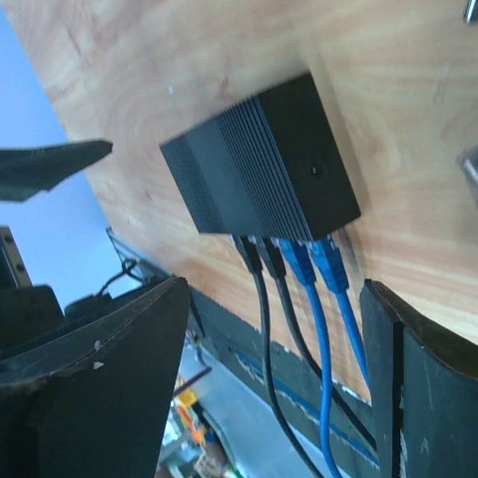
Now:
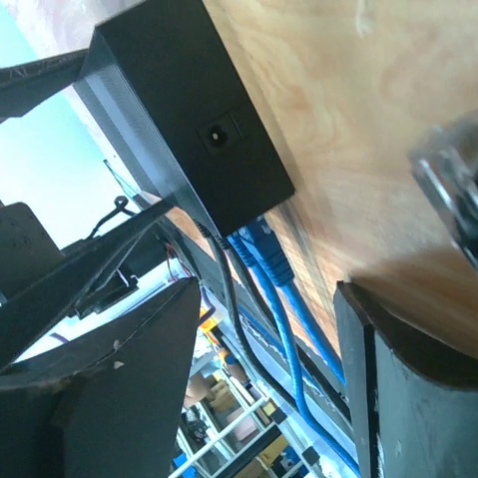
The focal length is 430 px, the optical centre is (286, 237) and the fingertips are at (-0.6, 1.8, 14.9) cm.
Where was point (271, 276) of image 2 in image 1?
[333, 284]
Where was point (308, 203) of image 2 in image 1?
[371, 222]
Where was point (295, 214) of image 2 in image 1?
[355, 236]
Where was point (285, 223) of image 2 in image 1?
[343, 246]
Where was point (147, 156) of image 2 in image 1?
[228, 193]
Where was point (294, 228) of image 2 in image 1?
[351, 249]
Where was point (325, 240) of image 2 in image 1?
[380, 253]
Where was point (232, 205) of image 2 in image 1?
[319, 219]
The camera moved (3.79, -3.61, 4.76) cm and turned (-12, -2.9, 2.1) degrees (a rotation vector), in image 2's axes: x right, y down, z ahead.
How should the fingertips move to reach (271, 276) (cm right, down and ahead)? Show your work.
In image 1: (333, 284)
Lens distortion: small
With the camera's turn undone = (333, 284) rotated by (12, 2.9, -2.1) degrees = (355, 191)
Disparity in y = 191 - 276 = -85 px
Pixels from centre = 191 - 237 = -46 px
Depth = (focal length × move down - pixels from centre × move ahead) / disparity = (430 × (-3.61) - (-46) × 4.76) / (-85) = (-1552.3 - (-218.96)) / (-85) = -1333.34 / (-85) = 15.7 cm
Right of the camera = (x - centre x) × depth / focal length = (271 - 286) × 15.7 / 430 = -0.5 cm
Down from the camera = (y - centre y) × depth / focal length = (276 - 237) × 15.7 / 430 = 1.4 cm
From the fingertips = (right, down, depth) - fingertips = (-0.5, 1.4, 15.7) - (-0.6, 1.8, 14.9) = (0.1, -0.4, 0.8) cm
Between the fingers? maybe
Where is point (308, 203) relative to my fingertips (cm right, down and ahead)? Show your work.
In image 1: (371, 222)
Lens distortion: small
With the camera's turn undone = (371, 222) rotated by (12, 2.9, -2.1) degrees = (395, 125)
Disparity in x = 395 - 308 = 87 px
Pixels from centre = 395 - 286 = 109 px
Depth = (focal length × move right - pixels from centre × move ahead) / disparity = (430 × 3.79 - 109 × 4.76) / 87 = (1629.7 - 518.84) / 87 = 1110.86 / 87 = 12.8 cm
Right of the camera = (x - centre x) × depth / focal length = (308 - 286) × 12.8 / 430 = 0.7 cm
Down from the camera = (y - centre y) × depth / focal length = (203 - 237) × 12.8 / 430 = -1.0 cm
From the fingertips = (right, down, depth) - fingertips = (0.7, -1.0, 12.8) - (-0.6, 1.8, 14.9) = (1.3, -2.8, -2.1) cm
Between the fingers? no
